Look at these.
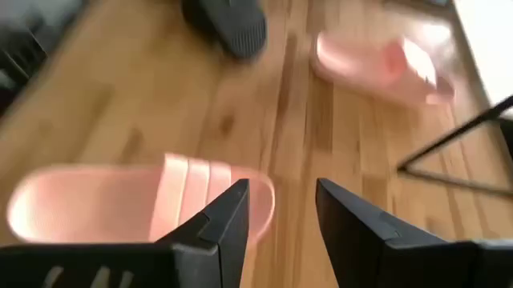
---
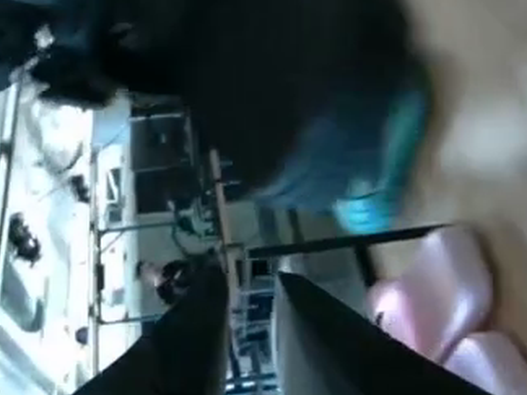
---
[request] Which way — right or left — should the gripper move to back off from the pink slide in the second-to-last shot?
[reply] Right
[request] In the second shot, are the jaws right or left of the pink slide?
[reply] Left
